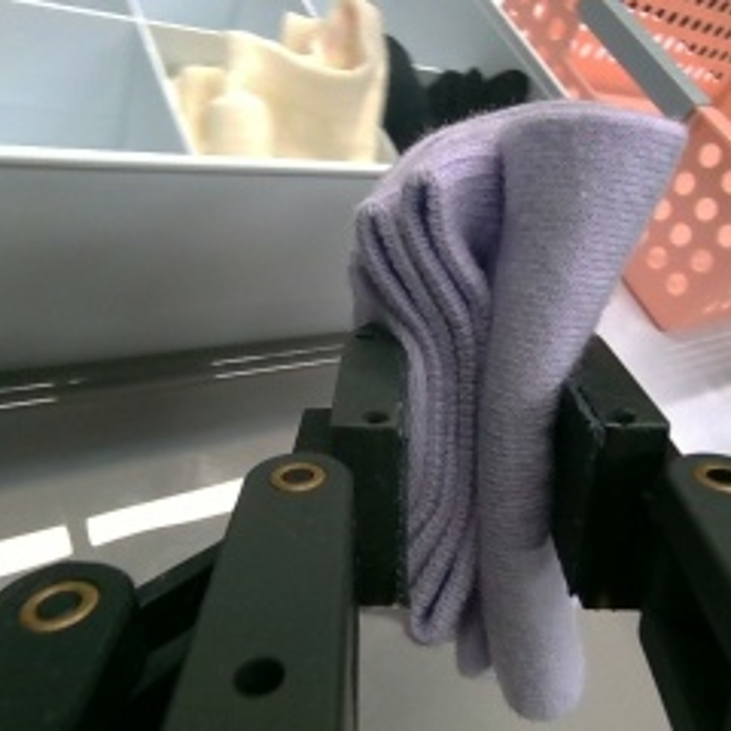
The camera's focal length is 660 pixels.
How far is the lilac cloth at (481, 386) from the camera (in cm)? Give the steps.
Physical size ≈ 7.8 cm
Endpoints: (434, 640), (534, 104)
Size in pixels = √((534 − 434)² + (640 − 104)²) = 545 px
Distance from the camera = focal length × physical size / size in pixels = 660 × 7.8 / 545 = 9.4 cm
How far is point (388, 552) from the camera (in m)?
0.082
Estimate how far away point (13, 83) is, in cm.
17.4
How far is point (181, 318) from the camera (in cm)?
16.9
